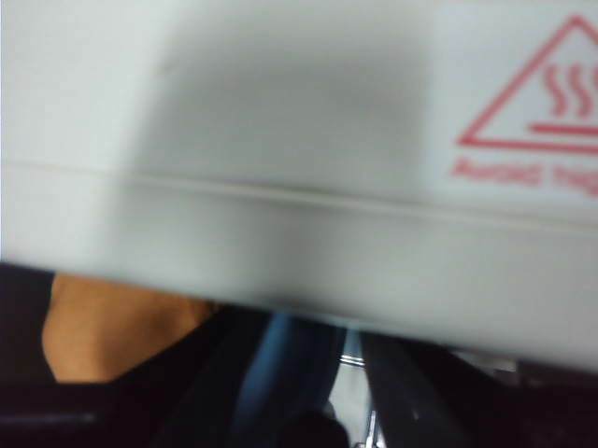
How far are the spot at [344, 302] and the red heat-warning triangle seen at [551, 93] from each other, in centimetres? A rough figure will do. Approximately 5 centimetres.
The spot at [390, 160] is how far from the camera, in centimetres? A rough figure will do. Approximately 8 centimetres.
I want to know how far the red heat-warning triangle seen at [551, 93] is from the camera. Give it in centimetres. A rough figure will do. Approximately 7 centimetres.
